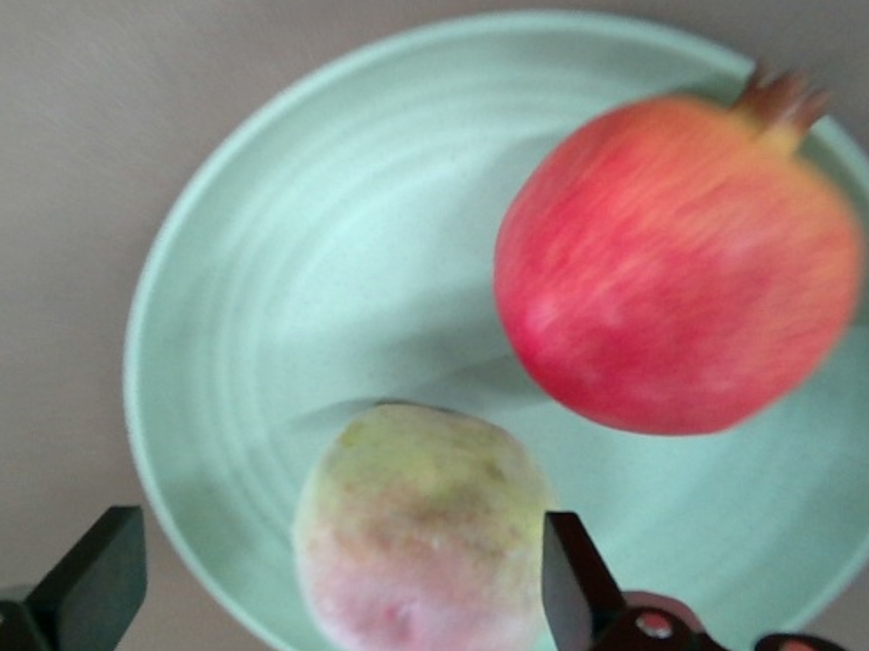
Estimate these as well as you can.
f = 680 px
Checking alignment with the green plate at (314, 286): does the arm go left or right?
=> Left.
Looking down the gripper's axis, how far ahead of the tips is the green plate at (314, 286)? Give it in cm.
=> ~5.5cm.
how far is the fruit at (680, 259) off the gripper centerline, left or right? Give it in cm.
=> 6.6cm right.
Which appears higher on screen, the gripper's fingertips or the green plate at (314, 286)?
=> The green plate at (314, 286).
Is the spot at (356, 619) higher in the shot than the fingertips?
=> No.
